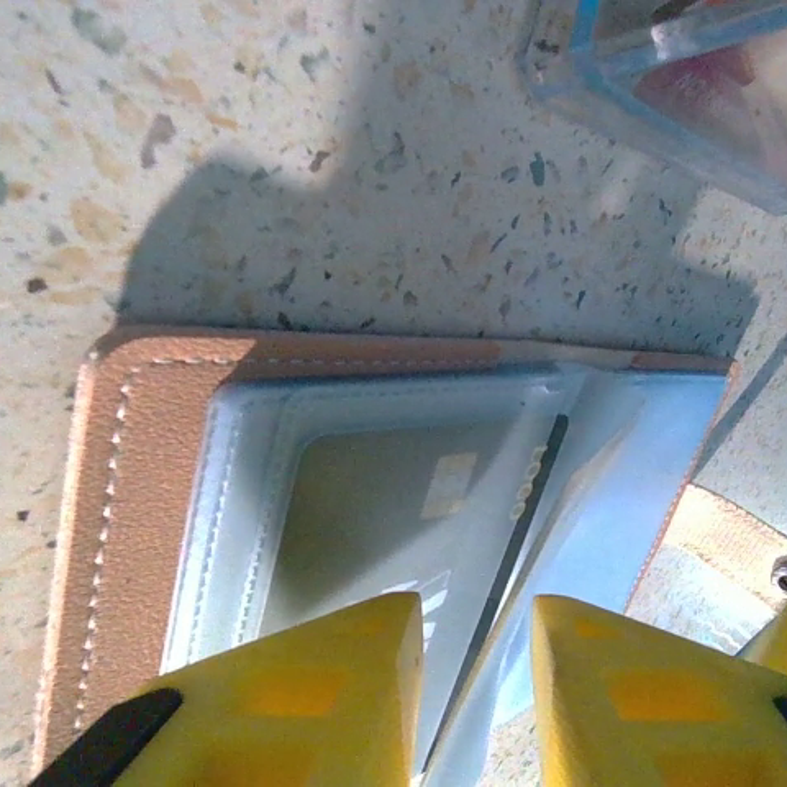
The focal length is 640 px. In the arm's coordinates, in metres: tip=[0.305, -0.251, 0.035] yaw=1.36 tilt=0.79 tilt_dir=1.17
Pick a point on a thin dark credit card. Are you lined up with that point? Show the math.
Thin dark credit card: at (523, 518)
Spot straight below the gripper: (411, 569)
Offset right in the image ≈ 0.027 m
Offset up in the image ≈ -0.007 m (measured in the arm's xy plane; from this camera angle, the point appears above the landing spot)
Image right, in the arm's axes = (cos(yaw), sin(yaw)) = (cos(1.36), sin(1.36)) = (0.209, 0.978)
Image up, in the arm's axes = (-sin(yaw), cos(yaw)) = (-0.978, 0.209)
Move = offset right × image right + offset up × image up = 0.027 × (0.209, 0.978) + (-0.007) × (-0.978, 0.209) = (0.012, 0.025) m
Target = tip + move = (0.305, -0.251) + (0.012, 0.025) = (0.317, -0.226) m
Distance to move = √(0.012² + 0.025²) = 0.028 m
Lined up (within 0.02 m)? 0.028 ≥ 0.02, so no
